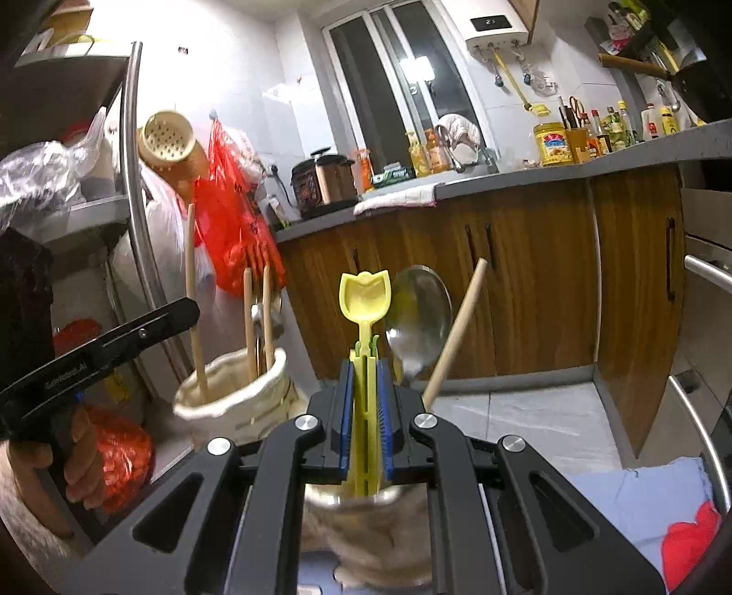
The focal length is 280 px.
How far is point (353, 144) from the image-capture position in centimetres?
153.8

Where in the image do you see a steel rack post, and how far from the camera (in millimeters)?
(137,182), 327 millimeters

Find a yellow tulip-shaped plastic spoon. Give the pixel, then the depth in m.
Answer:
(364, 293), 0.149 m

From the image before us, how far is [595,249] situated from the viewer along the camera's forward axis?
25.84 inches

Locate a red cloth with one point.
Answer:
[690,544]

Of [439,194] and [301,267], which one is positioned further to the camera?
[301,267]

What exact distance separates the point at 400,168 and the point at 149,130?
1.229 metres

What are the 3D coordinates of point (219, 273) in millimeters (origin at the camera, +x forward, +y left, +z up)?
(777, 434, 83)

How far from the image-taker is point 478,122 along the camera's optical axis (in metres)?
1.254

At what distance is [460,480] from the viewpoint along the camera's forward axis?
55mm

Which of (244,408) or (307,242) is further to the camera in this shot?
(307,242)

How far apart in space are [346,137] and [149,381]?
60.81 inches

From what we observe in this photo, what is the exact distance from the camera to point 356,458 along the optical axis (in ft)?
0.322

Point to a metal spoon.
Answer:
(421, 306)

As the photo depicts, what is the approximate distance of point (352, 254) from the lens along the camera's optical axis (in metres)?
1.009

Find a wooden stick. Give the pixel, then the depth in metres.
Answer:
(457,330), 0.130 metres

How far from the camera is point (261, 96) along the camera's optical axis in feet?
3.610

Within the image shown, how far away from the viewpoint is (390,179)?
1.426 metres

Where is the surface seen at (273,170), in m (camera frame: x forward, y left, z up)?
(1.144, 0.407, 0.590)

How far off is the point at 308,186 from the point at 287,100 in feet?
2.520

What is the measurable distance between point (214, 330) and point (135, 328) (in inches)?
31.86

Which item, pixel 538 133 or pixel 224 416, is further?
pixel 538 133
